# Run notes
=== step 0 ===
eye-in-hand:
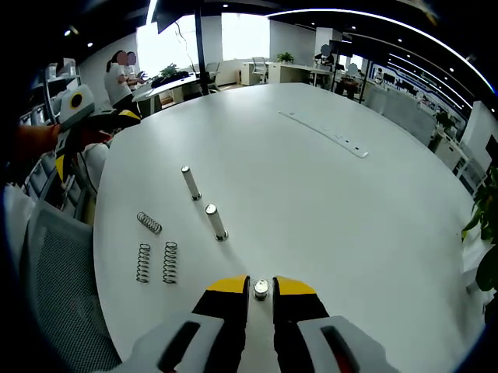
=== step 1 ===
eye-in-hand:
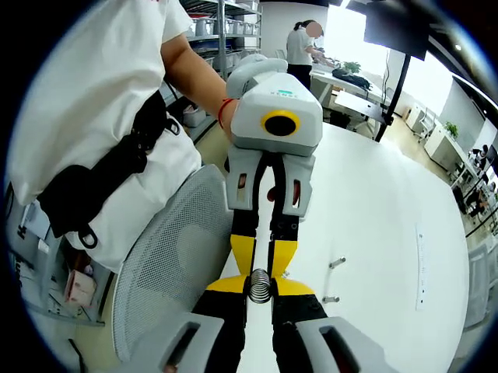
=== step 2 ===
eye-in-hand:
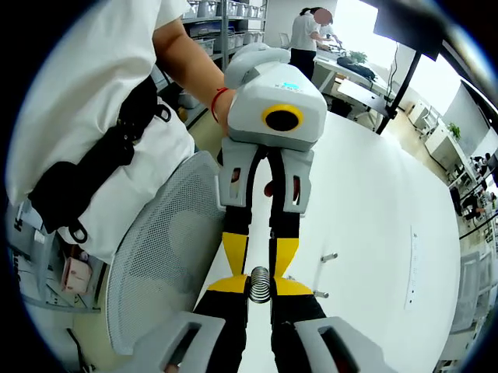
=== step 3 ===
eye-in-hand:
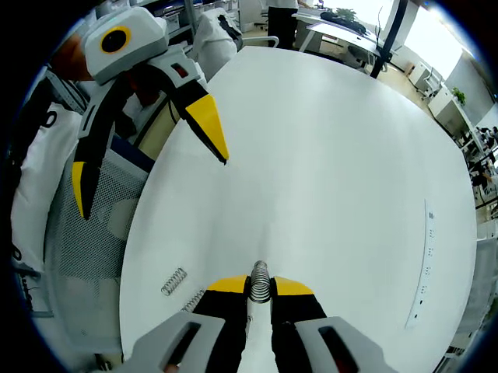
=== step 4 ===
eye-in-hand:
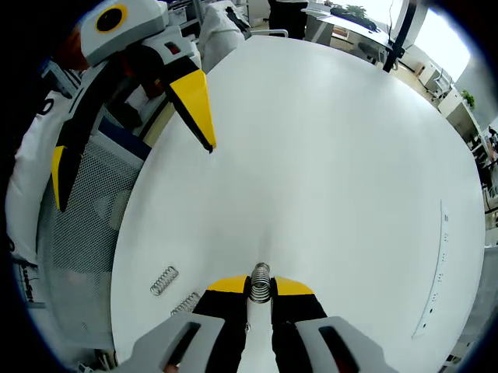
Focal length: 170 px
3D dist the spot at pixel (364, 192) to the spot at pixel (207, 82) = 352 millimeters
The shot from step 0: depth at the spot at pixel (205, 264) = 181 millimeters
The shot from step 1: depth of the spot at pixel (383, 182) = 475 millimeters
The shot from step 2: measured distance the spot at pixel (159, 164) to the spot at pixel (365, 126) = 2570 millimeters
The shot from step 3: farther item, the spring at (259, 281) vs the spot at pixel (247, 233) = the spot at pixel (247, 233)
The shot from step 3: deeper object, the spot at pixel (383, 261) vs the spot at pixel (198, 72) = the spot at pixel (383, 261)
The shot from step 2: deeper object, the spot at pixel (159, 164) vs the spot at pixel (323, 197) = the spot at pixel (323, 197)
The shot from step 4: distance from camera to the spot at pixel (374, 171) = 203 millimeters
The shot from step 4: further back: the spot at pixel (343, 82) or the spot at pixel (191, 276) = the spot at pixel (343, 82)
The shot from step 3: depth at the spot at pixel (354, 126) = 273 millimeters
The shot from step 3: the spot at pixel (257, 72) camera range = 326 millimeters
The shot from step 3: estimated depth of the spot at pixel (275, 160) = 250 millimeters
